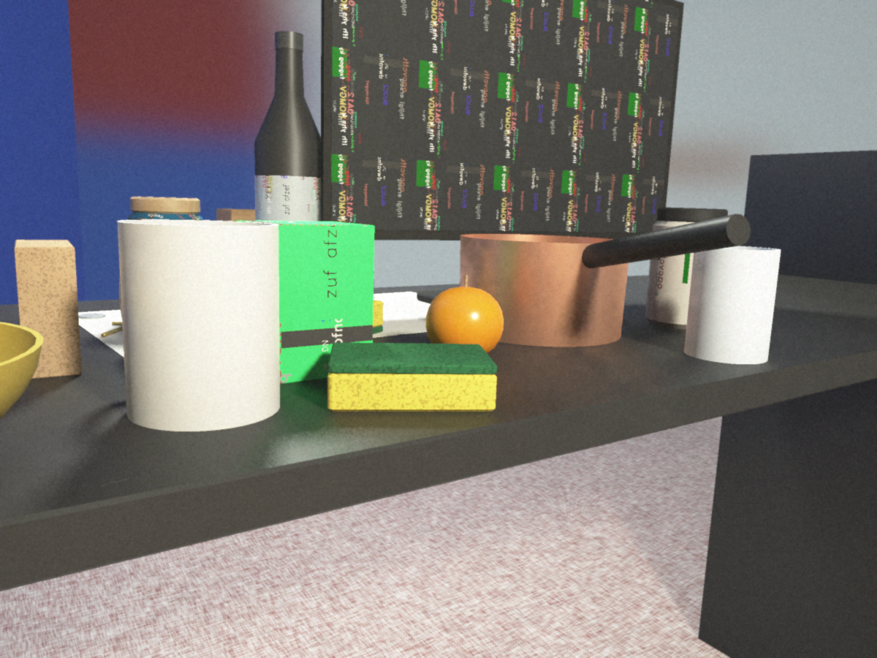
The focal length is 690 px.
Prompt: Work out how far the mug at pixel (199, 322) is from the camera's viewpoint. Give it in centimetres.
Response: Around 36.9 cm.

Prompt: From this vantage point, how far off is the pot at pixel (576, 277)? Give it in centimetres.
Response: Around 62.8 cm.

Prompt: How much distance separates the camera from the box at pixel (50, 303)? Give it in centimetres.
Response: Around 47.0 cm.

Prompt: When you look at this picture and think about how far things are from the camera, which would you say is nearer, the spot at (196, 542) or the monitor at pixel (497, 116)?
Response: The spot at (196, 542).

Prompt: camera to the spot at (58, 246) distance pls
Give it in centimetres.
Response: Around 46.9 cm.

